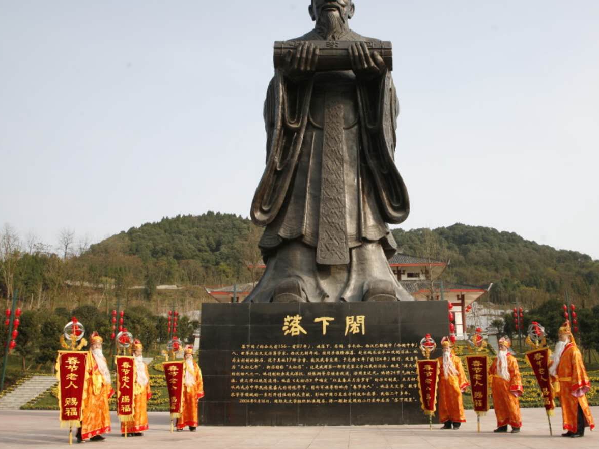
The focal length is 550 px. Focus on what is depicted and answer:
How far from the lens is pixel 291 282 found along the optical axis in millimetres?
6960

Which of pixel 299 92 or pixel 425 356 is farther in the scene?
pixel 299 92

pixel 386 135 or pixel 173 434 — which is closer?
pixel 173 434

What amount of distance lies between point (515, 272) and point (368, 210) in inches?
1569

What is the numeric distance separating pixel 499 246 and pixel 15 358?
45533 millimetres

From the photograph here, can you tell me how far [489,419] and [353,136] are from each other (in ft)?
15.4

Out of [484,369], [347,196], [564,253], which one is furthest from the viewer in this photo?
[564,253]

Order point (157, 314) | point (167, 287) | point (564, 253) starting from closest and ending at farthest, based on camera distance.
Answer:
1. point (157, 314)
2. point (167, 287)
3. point (564, 253)

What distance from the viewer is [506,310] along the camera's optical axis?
36.8 m

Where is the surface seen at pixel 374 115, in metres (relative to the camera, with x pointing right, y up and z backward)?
(1.07, 1.55, -7.73)

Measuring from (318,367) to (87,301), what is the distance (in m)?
26.6

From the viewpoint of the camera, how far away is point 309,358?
6.57 meters

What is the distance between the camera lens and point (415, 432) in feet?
18.3

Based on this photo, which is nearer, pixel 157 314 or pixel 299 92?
pixel 299 92

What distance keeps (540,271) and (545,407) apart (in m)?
40.5

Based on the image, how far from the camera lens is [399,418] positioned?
250 inches

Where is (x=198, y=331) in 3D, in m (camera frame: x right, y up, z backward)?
(-4.91, -5.21, -27.52)

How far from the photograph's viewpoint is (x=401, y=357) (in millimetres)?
6495

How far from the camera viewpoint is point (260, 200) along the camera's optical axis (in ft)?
24.9

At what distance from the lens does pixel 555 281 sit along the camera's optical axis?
38.6m

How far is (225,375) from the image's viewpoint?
21.8 ft

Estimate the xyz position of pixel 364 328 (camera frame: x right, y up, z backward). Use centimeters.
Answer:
(78, -125, -660)

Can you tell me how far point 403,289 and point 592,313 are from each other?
14155mm
